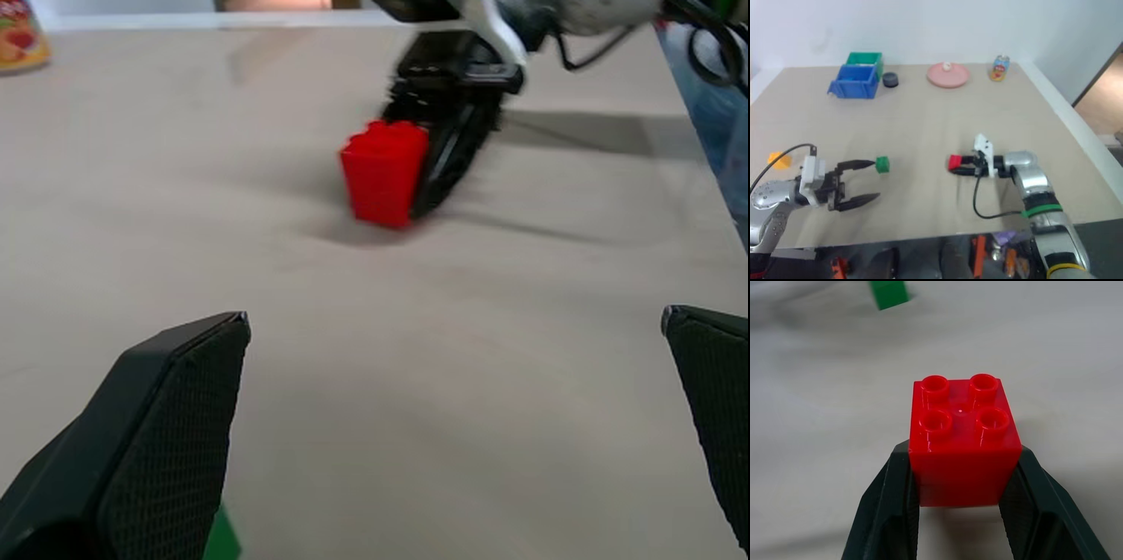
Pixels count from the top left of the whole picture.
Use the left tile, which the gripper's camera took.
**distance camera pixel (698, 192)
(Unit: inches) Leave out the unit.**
12.6

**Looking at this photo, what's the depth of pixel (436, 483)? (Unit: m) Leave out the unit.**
0.177

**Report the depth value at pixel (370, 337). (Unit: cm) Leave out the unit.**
24.3

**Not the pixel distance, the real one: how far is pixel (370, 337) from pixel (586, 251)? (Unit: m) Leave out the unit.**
0.114

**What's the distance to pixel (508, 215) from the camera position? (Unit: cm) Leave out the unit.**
31.2

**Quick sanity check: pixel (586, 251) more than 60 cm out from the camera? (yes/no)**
No

